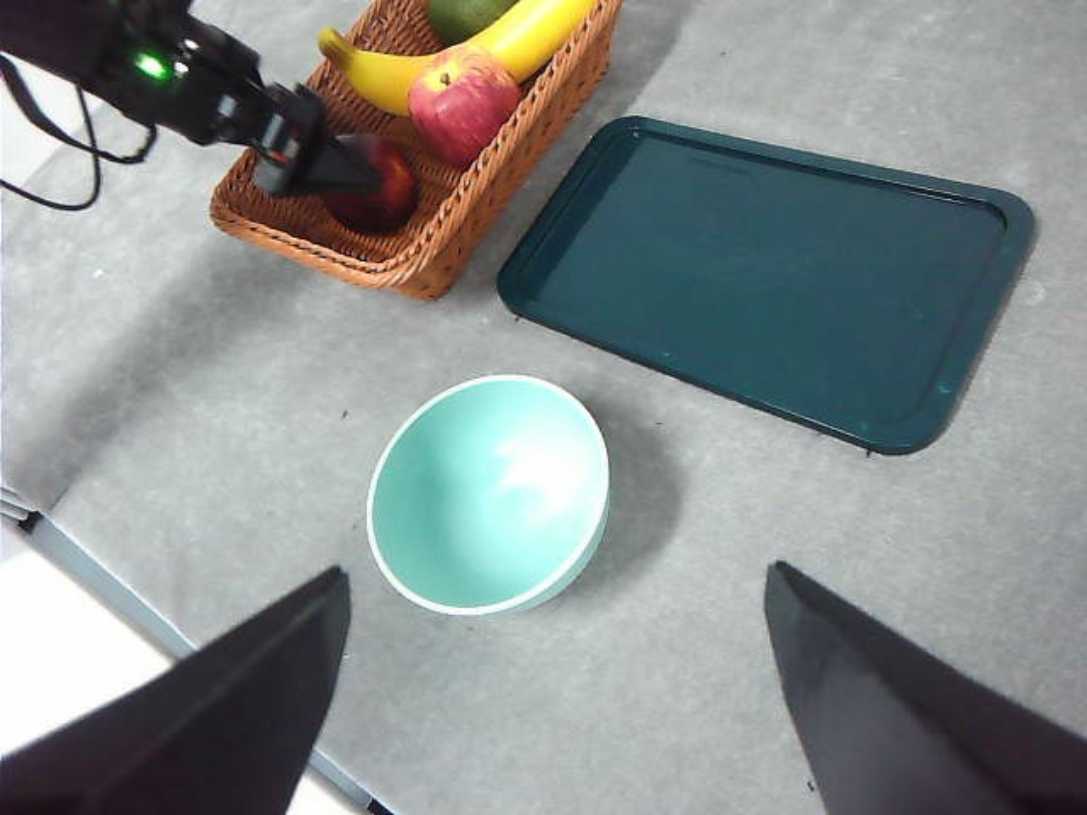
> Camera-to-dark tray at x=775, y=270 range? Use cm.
43 cm.
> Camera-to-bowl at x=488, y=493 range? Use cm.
42 cm.
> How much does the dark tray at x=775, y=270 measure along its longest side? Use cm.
27 cm.
